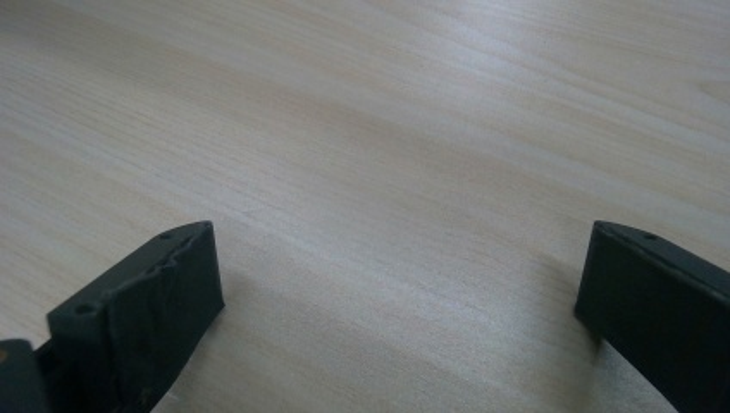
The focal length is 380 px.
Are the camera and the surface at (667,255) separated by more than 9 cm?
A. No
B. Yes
A
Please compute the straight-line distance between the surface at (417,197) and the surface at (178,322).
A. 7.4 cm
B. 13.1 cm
A
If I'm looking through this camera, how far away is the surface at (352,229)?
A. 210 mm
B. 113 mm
B
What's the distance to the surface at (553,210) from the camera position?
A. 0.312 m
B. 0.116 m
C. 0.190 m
B
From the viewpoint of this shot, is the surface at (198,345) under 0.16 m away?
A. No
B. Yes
B
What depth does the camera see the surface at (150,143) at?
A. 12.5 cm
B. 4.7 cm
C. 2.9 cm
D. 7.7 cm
A
